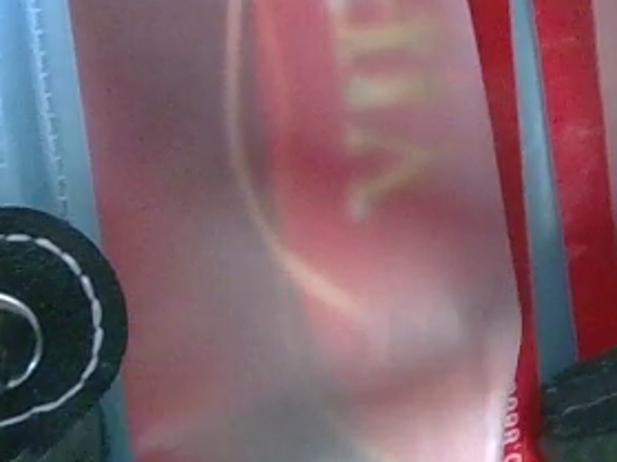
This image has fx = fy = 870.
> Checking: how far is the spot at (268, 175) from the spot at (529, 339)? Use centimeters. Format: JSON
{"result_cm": 4.3}
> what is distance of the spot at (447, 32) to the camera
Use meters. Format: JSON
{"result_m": 0.105}
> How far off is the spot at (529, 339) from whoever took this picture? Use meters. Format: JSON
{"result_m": 0.116}
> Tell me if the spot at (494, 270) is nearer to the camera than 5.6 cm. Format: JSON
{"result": false}
